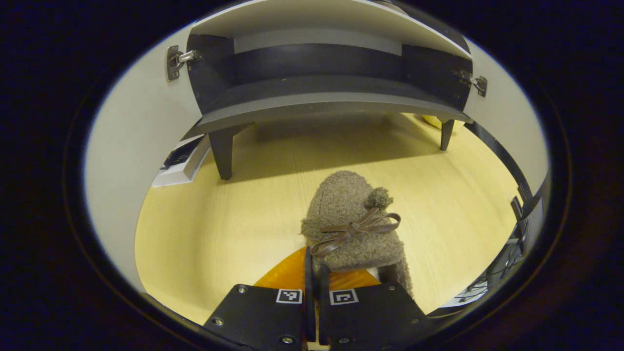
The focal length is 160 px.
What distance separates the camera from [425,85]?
25.0 centimetres

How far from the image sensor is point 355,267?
0.294 ft

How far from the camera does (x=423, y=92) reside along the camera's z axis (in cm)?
26.9
